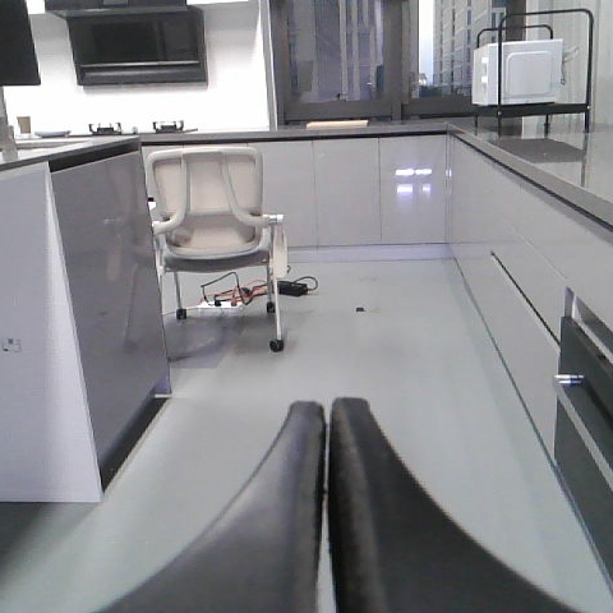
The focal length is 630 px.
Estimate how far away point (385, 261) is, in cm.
388.7
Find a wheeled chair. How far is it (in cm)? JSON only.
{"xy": [219, 217], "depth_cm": 249.9}
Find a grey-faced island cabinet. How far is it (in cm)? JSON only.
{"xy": [111, 294], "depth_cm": 180.2}
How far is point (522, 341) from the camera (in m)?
1.941
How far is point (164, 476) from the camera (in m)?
1.786
